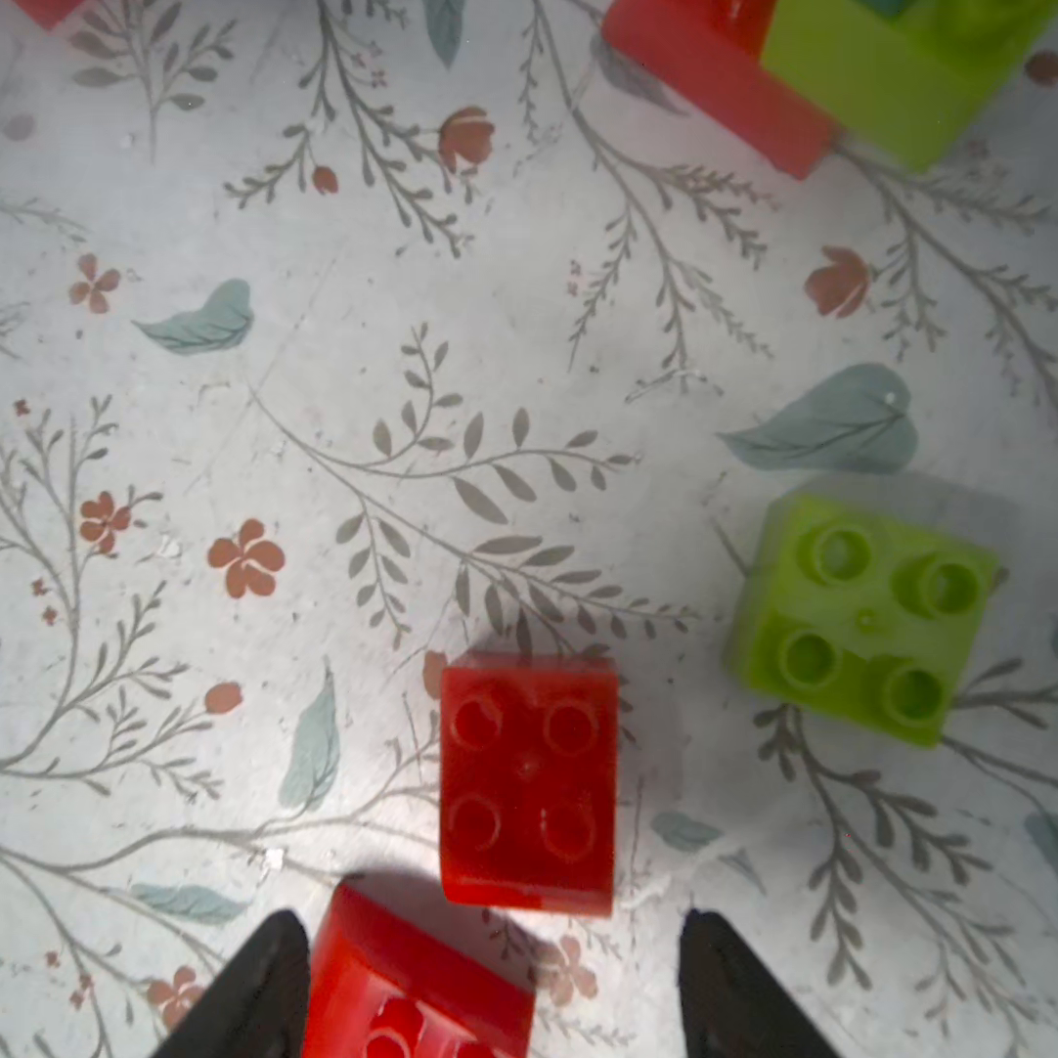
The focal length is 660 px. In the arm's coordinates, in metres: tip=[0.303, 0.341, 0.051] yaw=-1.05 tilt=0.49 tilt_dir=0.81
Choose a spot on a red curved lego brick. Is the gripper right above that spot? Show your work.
Red curved lego brick: pixel (414, 1037)
Spot straight below the gripper: (524, 883)
Gap right in the image ≈ -0.020 m
Gap up in the image ≈ -0.028 m
Image right, in the arm's axes = (cos(yaw), sin(yaw)) = (cos(-1.05), sin(-1.05)) = (0.498, -0.867)
Image up, in the arm's axes = (-sin(yaw), cos(yaw)) = (0.867, 0.498)
Move = gap right × image right + gap up × image up = -0.020 × (0.498, -0.867) + (-0.028) × (0.867, 0.498) = (-0.034, 0.003) m
Target = tip + move = (0.303, 0.341) + (-0.034, 0.003) = (0.269, 0.344) m
Length of the move = √((-0.034)² + 0.003²) = 0.034 m
Lined up (within 0.02 m)? 0.034 ≥ 0.02, so no
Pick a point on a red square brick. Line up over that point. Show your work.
Red square brick: pixel (528, 783)
Spot straight below the gripper: (524, 883)
Gap right in the image ≈ 0.001 m
Gap up in the image ≈ 0.017 m
Image right, in the arm's axes = (cos(yaw), sin(yaw)) = (cos(-1.05), sin(-1.05)) = (0.498, -0.867)
Image up, in the arm's axes = (-sin(yaw), cos(yaw)) = (0.867, 0.498)
Move = gap right × image right + gap up × image up = 0.001 × (0.498, -0.867) + 0.017 × (0.867, 0.498) = (0.015, 0.008) m
Target = tip + move = (0.303, 0.341) + (0.015, 0.008) = (0.318, 0.349) m
Length of the move = √(0.015² + 0.008²) = 0.017 m
Lined up already (within 0.02 m)? 0.017 < 0.02, so yes
